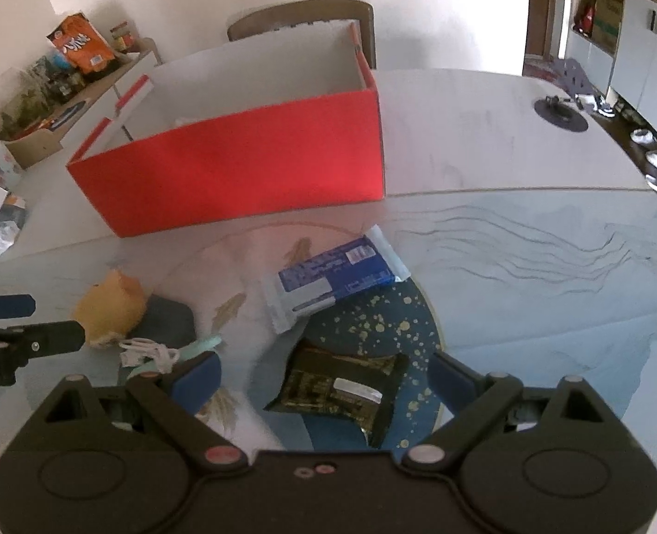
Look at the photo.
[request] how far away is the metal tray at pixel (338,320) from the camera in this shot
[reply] not found
[request] Point to a dark snack packet.
[reply] (338,392)
[request] For the log: distance between the spot at pixel (207,8) and the spot at pixel (581,99)?
[reply] 102.6 cm
[request] From where this photo was taken, how far away is the spot at pixel (199,75)?
[reply] 35.1 cm
